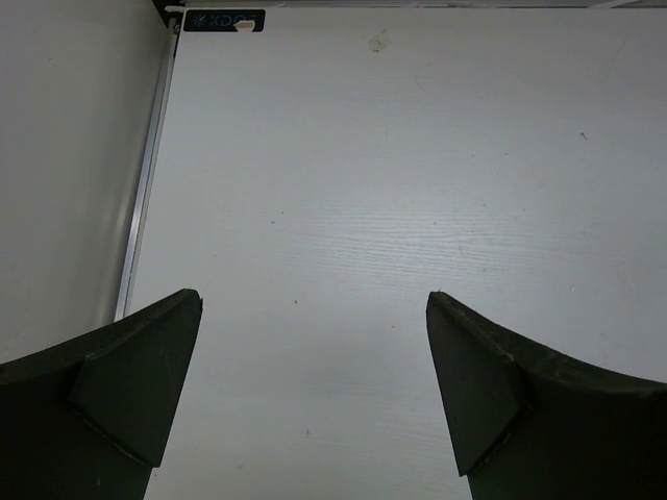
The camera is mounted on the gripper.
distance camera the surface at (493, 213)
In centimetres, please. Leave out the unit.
45.0
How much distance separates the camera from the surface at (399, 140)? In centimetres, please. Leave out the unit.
47.9
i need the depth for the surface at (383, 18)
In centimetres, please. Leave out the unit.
51.4
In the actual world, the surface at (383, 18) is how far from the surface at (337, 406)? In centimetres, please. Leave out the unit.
47.1
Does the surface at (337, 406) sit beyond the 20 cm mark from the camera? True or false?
true
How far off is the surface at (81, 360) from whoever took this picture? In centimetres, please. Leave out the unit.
8.3
